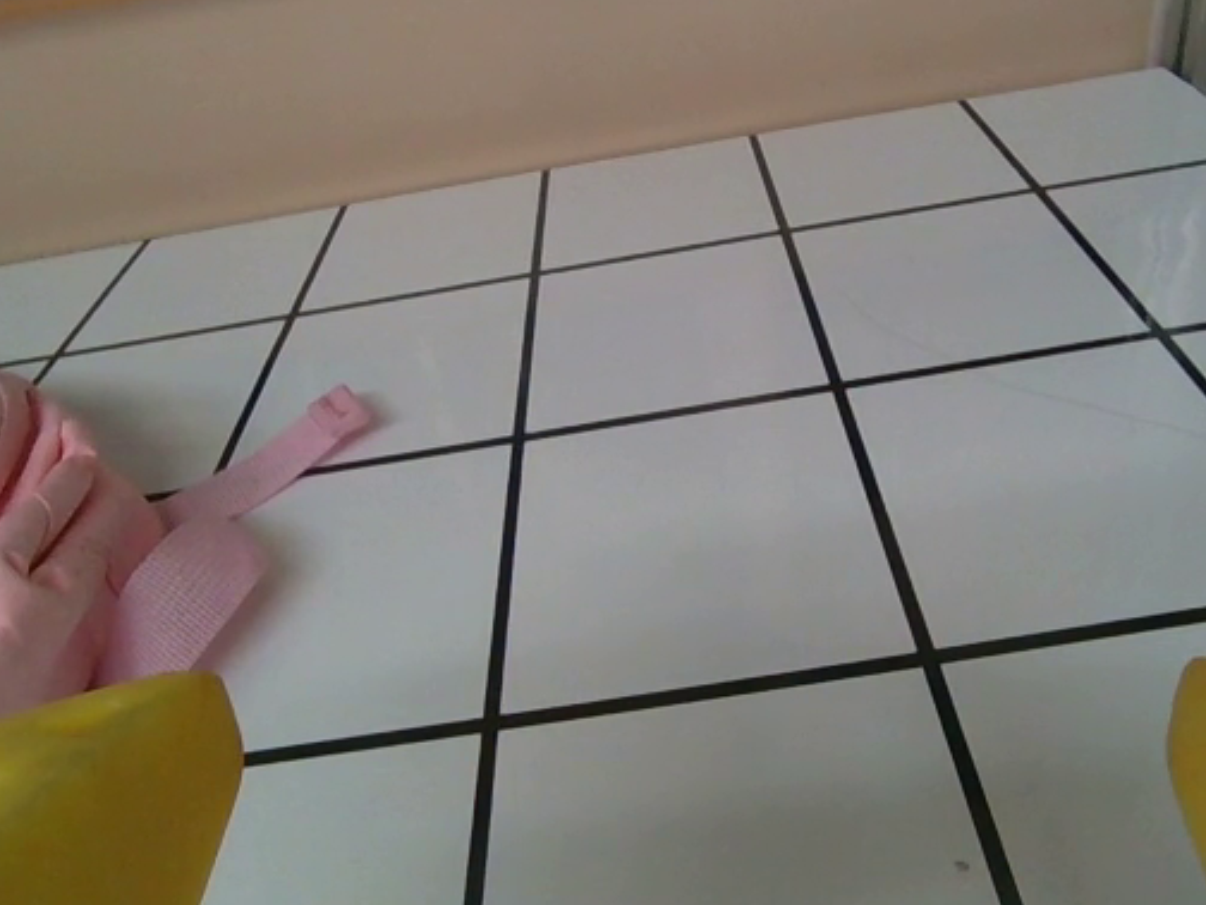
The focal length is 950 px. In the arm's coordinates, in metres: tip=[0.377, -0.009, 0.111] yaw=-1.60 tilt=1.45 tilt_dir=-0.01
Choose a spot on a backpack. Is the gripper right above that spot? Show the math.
Backpack: at (61, 585)
Where the gripper would land: below the image
Error right in the image ≈ -0.149 m
Error up in the image ≈ 0.088 m
Image right, in the arm's axes = (cos(yaw), sin(yaw)) = (cos(-1.60), sin(-1.60)) = (-0.029, -1.000)
Image up, in the arm's axes = (-sin(yaw), cos(yaw)) = (1.000, -0.029)
Move = error right × image right + error up × image up = -0.149 × (-0.029, -1.000) + 0.088 × (1.000, -0.029) = (0.092, 0.146) m
New position = tip + move = (0.377, -0.009) + (0.092, 0.146) = (0.469, 0.137) m
Distance to move = √(0.092² + 0.146²) = 0.173 m
Lined up (within 0.02 m)? 0.173 ≥ 0.02, so no
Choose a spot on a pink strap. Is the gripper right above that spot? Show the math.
Pink strap: at (226, 496)
Where the gripper would land: below the image
Error right in the image ≈ -0.157 m
Error up in the image ≈ 0.161 m
Image right, in the arm's axes = (cos(yaw), sin(yaw)) = (cos(-1.60), sin(-1.60)) = (-0.029, -1.000)
Image up, in the arm's axes = (-sin(yaw), cos(yaw)) = (1.000, -0.029)
Move = error right × image right + error up × image up = -0.157 × (-0.029, -1.000) + 0.161 × (1.000, -0.029) = (0.166, 0.152) m
New position = tip + move = (0.377, -0.009) + (0.166, 0.152) = (0.543, 0.143) m
Distance to move = √(0.166² + 0.152²) = 0.225 m
Lined up (within 0.02 m)? 0.225 ≥ 0.02, so no
